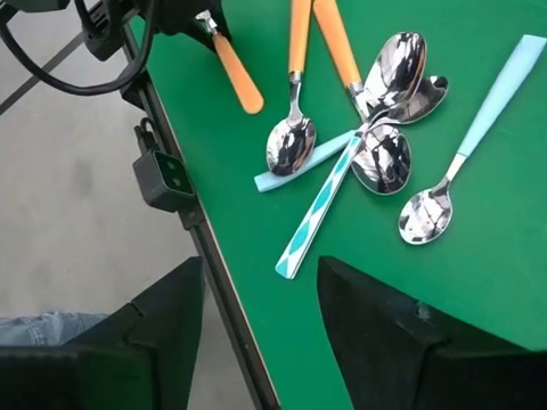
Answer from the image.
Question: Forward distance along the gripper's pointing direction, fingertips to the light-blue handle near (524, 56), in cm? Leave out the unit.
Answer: 16.3

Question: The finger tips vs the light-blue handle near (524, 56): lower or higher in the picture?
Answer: lower

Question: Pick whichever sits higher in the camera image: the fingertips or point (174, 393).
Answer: the fingertips

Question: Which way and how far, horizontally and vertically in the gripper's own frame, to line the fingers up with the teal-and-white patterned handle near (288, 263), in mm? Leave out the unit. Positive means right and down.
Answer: [39, 85]

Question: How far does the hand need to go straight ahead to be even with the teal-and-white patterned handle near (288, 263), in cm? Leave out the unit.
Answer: 15.5

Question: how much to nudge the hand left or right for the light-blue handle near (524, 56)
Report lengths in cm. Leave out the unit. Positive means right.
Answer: 18.6

